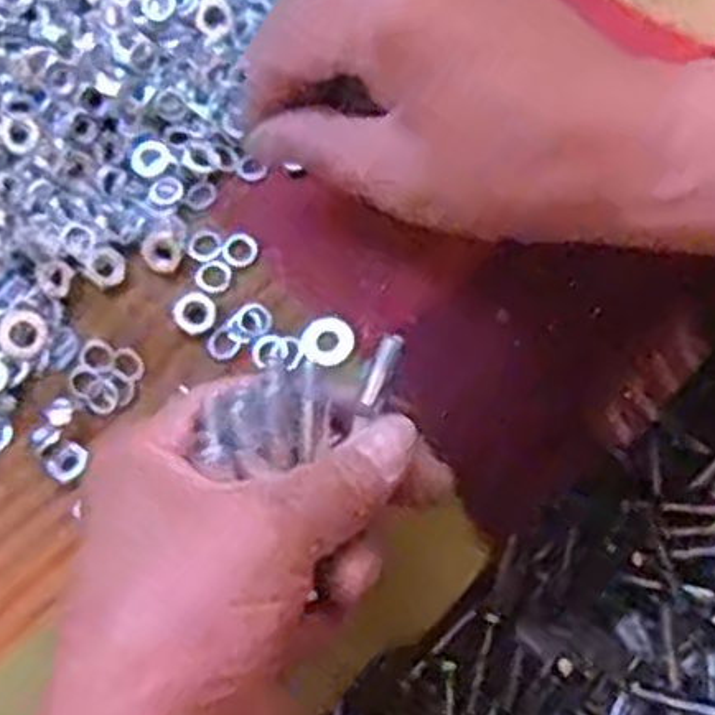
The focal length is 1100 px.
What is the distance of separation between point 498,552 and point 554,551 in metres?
0.030

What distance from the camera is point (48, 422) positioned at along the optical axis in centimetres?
37.0

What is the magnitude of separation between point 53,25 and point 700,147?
0.746 ft

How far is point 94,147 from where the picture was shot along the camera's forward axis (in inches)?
15.57

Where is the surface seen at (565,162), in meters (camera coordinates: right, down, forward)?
(0.056, -0.052, 0.298)

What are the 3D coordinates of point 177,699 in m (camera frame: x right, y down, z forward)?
(-0.040, 0.076, 0.245)

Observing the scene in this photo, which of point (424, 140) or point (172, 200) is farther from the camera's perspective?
point (172, 200)

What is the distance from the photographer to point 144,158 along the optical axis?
39.4 centimetres

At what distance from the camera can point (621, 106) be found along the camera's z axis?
29.2 cm

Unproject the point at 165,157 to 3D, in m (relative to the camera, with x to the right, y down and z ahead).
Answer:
(-0.067, -0.070, 0.393)

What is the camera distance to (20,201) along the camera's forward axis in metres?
0.386

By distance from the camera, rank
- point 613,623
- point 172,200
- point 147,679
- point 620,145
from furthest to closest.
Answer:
point 613,623
point 172,200
point 620,145
point 147,679

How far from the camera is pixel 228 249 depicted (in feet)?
1.251

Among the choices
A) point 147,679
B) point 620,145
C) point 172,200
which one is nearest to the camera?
point 147,679

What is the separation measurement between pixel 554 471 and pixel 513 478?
0.023 meters

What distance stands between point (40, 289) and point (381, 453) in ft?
0.502

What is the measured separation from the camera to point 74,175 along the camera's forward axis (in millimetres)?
393

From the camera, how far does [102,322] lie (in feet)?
1.248

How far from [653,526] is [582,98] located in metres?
0.350

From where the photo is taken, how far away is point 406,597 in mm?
354

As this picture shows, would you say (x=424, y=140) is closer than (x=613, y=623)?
Yes

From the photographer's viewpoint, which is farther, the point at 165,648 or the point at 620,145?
the point at 620,145

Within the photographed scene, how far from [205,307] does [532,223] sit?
0.392ft
